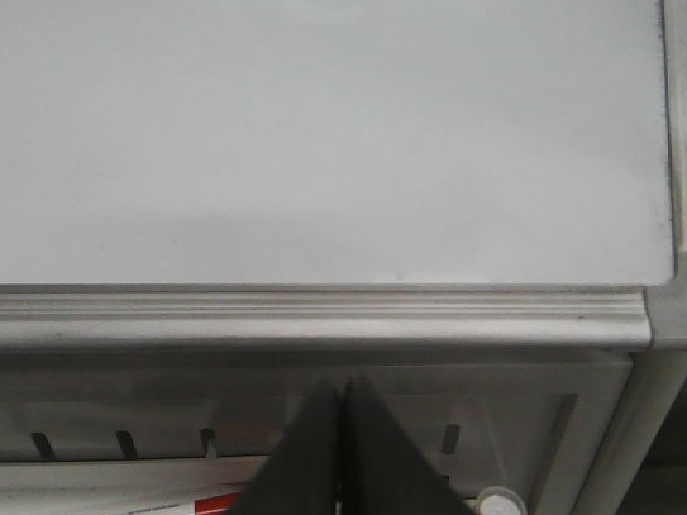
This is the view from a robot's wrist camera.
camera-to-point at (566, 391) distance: 10.4 inches.
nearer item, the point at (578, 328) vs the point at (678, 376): The point at (578, 328).
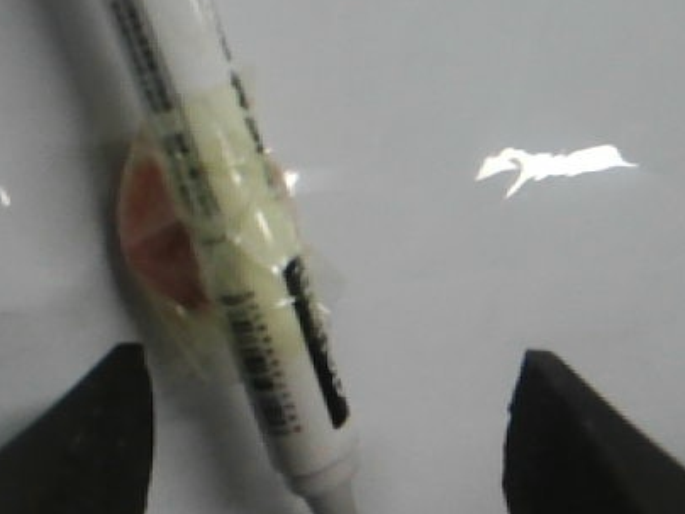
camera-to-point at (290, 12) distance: 5.7 inches.
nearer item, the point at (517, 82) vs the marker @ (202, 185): The marker @ (202, 185).
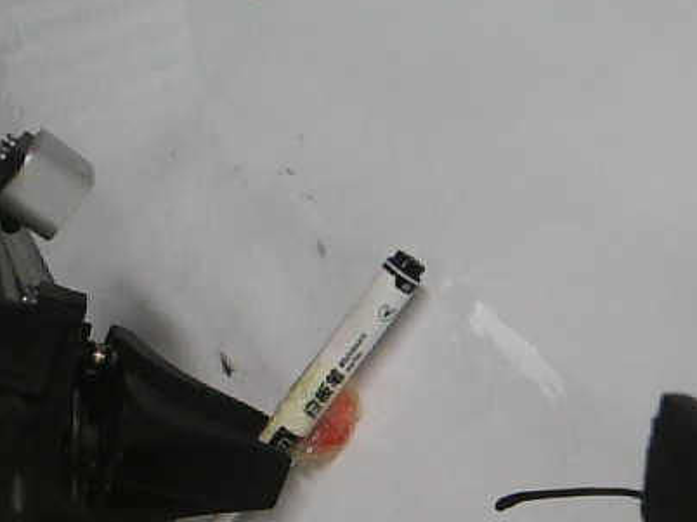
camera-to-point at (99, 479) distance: 10.6 inches.
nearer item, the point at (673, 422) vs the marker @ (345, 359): The point at (673, 422).
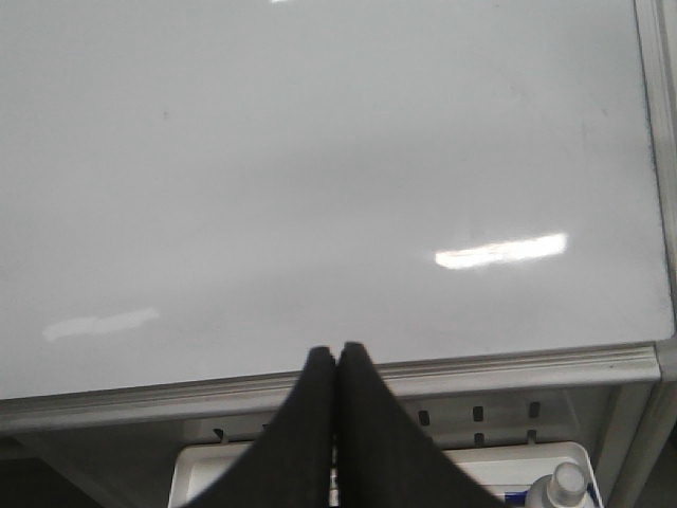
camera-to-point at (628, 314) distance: 10.2 inches.
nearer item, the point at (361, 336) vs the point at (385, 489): The point at (385, 489).
